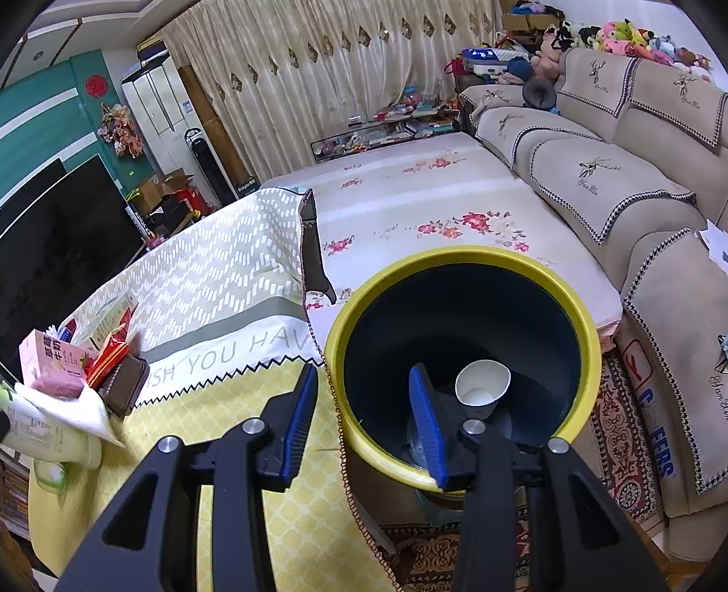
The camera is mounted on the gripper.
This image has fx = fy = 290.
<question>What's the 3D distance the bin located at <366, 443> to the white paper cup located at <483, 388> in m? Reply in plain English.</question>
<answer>Approximately 0.225 meters.</answer>
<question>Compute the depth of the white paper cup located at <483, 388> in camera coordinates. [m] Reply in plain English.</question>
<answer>That's 0.341 meters.</answer>
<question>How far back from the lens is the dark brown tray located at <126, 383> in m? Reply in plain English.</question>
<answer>I'd estimate 0.199 meters.</answer>
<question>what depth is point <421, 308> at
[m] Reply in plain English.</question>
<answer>Close to 0.317 meters.</answer>
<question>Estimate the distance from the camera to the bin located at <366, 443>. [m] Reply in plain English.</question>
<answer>Depth: 0.179 meters.</answer>
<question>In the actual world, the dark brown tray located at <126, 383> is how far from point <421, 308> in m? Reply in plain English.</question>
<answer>Looks like 0.323 meters.</answer>
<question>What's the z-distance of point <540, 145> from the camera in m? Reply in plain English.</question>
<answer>Looks like 0.950 meters.</answer>
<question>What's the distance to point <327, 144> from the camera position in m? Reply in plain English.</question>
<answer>Estimated at 2.303 meters.</answer>
